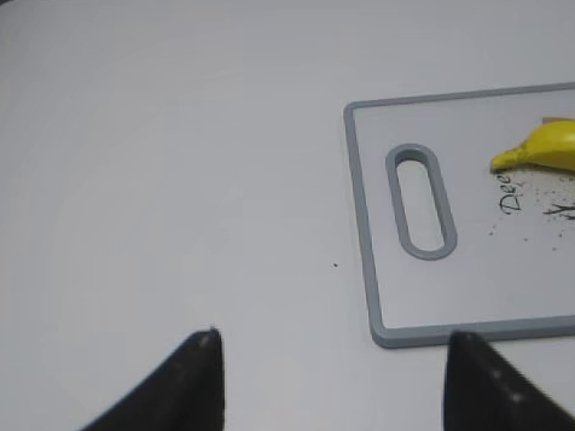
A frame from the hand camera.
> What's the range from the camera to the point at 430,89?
Approx. 0.514 m
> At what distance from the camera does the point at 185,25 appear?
Approx. 0.621 m
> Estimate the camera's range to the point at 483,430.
Approx. 0.093 m
